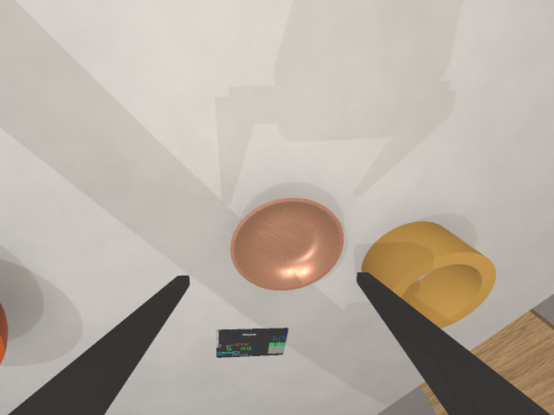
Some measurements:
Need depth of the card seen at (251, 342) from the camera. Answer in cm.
27.7 cm

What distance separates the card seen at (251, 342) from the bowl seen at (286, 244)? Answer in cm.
15.4 cm

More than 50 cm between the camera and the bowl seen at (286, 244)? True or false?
False

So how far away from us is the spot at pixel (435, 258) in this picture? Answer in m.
0.177 m

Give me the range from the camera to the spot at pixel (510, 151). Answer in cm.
19.6 cm

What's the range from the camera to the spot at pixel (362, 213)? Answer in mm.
208 mm

